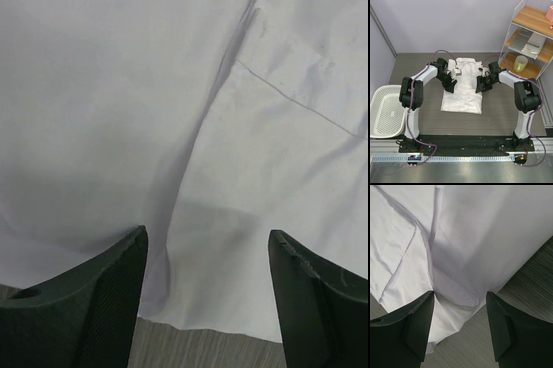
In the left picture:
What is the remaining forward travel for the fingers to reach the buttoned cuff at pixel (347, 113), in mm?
59
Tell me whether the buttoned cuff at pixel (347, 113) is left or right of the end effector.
right
